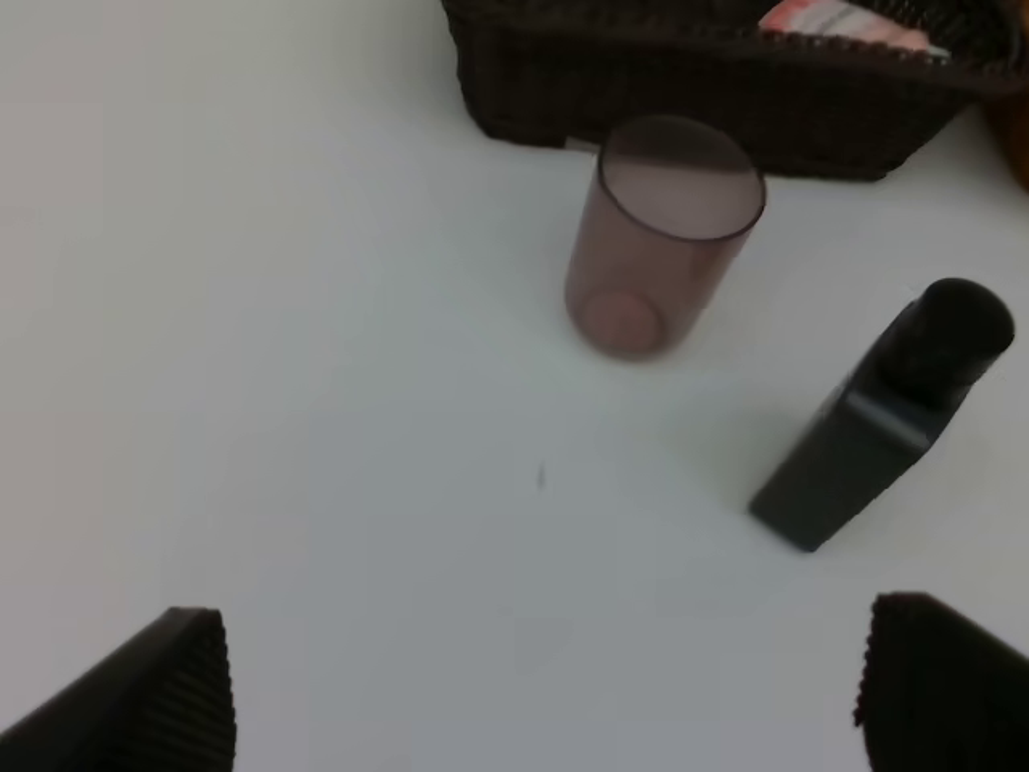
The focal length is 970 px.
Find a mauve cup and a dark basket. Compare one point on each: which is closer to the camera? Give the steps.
Mauve cup: at (677, 193), depth: about 38.5 cm
Dark basket: at (552, 71), depth: about 45.4 cm
Depths: 38.5 < 45.4
Closer to the camera: mauve cup
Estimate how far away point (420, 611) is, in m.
0.374
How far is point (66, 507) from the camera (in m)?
0.370
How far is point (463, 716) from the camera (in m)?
0.357
